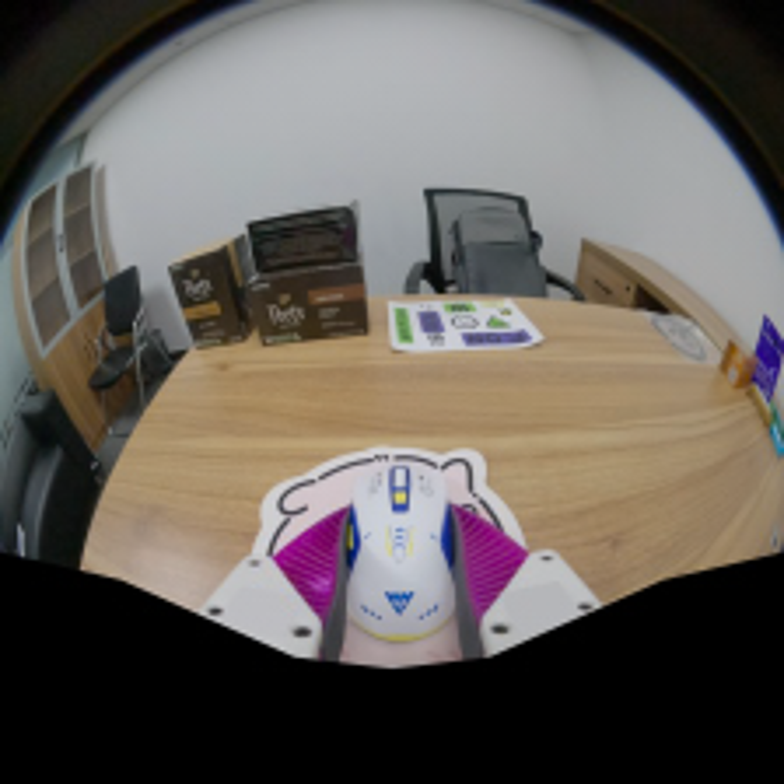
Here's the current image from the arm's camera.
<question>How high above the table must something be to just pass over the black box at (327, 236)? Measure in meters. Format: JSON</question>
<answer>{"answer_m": 0.163}</answer>
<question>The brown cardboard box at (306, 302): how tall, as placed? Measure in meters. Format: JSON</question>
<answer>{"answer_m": 0.094}</answer>
